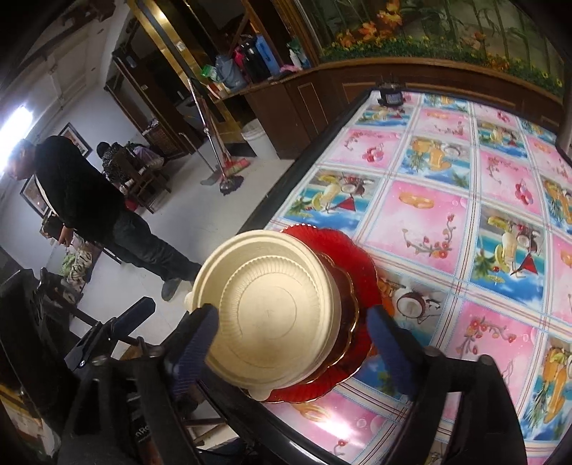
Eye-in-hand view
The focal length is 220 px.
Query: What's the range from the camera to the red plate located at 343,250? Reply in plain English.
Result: Looks like 0.24 meters.
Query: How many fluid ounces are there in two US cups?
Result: Two US cups hold 16 US fluid ounces.
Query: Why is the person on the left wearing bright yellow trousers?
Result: The trousers are dark, not yellow.
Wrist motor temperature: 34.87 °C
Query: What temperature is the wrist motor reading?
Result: 34.87 °C
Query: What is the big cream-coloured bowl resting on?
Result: It is resting on red dishes at the edge of the table.
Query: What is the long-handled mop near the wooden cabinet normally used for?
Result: It is normally used for cleaning floors.
